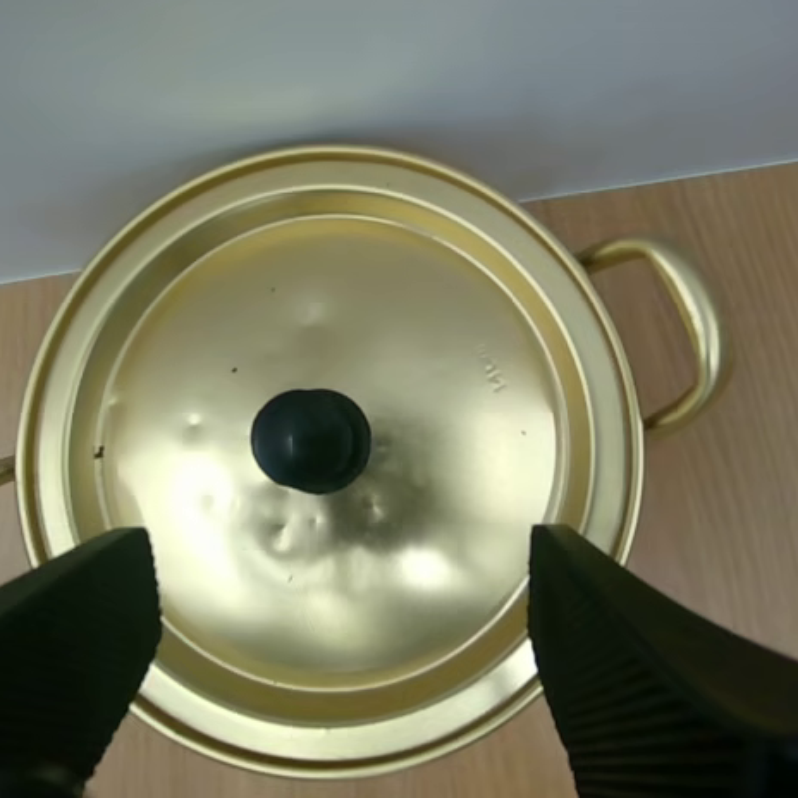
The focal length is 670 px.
The small black knob @ [308, 435] has a width of 1.1 in.
Relative to the camera, the small black knob @ [308, 435] sits at a depth of 6.1 in.
